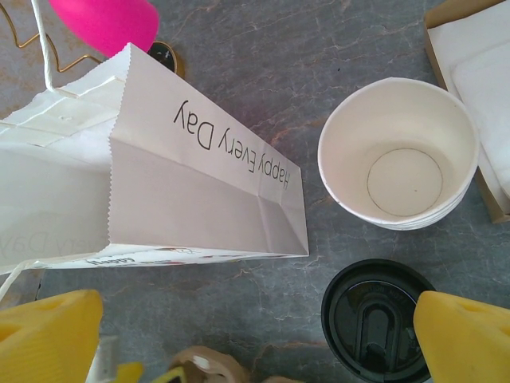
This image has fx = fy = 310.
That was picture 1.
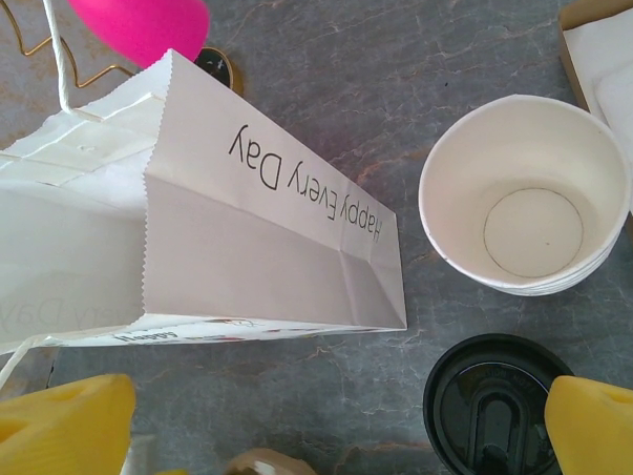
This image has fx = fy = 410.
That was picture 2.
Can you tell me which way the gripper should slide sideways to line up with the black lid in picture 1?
right

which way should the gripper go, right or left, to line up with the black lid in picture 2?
right

